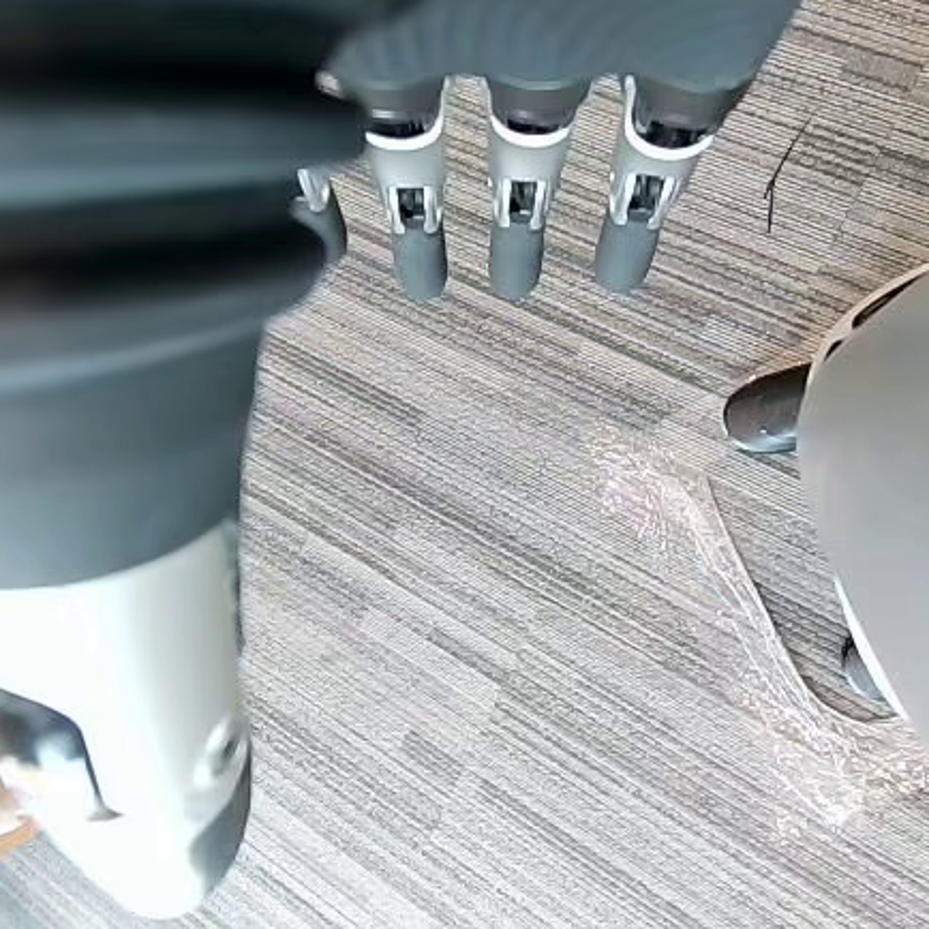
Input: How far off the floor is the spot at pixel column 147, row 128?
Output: Approx. 21.8 inches
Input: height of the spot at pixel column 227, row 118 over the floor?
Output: Approx. 21.6 inches
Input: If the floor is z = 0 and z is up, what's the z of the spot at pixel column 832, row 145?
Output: Approx. 0.0 inches
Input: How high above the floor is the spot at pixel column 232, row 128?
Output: Approx. 21.5 inches
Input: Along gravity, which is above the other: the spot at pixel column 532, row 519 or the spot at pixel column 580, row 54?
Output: The spot at pixel column 580, row 54
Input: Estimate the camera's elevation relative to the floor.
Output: Approx. 23.3 inches
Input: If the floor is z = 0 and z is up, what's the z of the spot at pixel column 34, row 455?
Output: Approx. 21.5 inches
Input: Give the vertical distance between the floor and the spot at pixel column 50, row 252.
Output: Approx. 21.8 inches
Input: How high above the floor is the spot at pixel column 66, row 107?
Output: Approx. 21.9 inches
